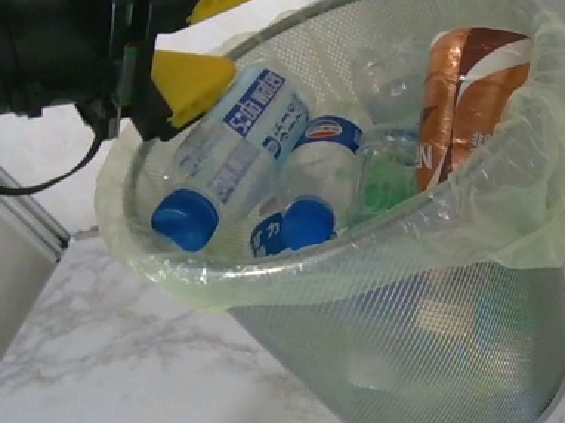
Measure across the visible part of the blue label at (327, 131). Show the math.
Real span ≈ 3.8 cm
Opposite edges: (305, 130), (361, 135)
Span in pixels = √((361 - 305)² + (135 - 130)²) = 56 px
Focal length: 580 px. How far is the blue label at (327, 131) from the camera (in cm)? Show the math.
Distance = focal length × real span / span in pixels = 580 × 3.8 / 56 = 39.4 cm
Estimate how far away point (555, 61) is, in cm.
27.4
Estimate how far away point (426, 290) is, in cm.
29.0
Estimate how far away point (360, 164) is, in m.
0.368
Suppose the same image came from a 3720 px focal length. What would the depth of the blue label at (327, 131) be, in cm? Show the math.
Distance = focal length × real span / span in pixels = 3720 × 3.8 / 56 = 252.4 cm
